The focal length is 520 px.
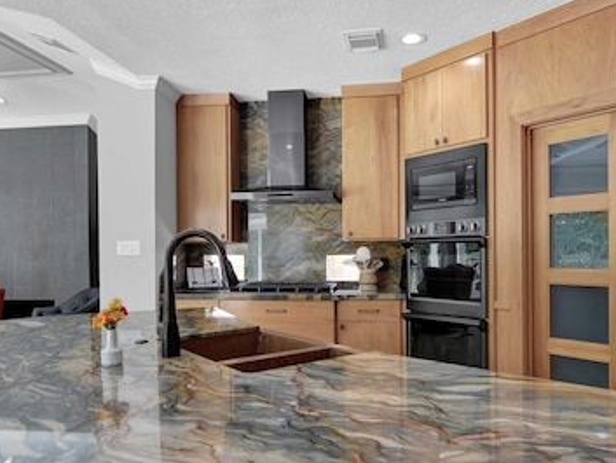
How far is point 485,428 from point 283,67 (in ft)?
11.0

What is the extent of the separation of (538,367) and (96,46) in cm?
344

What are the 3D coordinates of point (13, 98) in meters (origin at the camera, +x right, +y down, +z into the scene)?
(-3.30, -1.47, 6.05)

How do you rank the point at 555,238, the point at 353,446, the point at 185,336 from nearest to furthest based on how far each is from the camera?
1. the point at 353,446
2. the point at 185,336
3. the point at 555,238

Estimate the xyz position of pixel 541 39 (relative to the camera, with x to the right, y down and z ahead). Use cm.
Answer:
(130, -106, 291)

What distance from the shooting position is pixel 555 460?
0.75 m

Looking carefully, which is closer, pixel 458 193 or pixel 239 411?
pixel 239 411

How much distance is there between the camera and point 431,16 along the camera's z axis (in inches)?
117

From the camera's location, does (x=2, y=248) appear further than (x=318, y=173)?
Yes

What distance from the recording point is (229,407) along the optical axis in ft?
3.44

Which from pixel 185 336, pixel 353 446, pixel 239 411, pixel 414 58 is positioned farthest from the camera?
pixel 414 58

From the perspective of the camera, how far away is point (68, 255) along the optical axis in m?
6.45

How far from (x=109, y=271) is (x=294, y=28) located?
2.36 m

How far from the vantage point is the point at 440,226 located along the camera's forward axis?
341 cm

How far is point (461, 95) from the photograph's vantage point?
3.34 m

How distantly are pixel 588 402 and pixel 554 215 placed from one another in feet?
6.75

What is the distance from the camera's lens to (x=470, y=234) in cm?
320

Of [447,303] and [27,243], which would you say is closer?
[447,303]

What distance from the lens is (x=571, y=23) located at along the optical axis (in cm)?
278

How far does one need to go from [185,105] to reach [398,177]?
1914 millimetres

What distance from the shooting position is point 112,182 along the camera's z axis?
4.19 meters

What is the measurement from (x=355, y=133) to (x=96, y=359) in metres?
2.93

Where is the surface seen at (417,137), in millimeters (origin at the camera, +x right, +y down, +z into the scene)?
(767, -646, 3632)
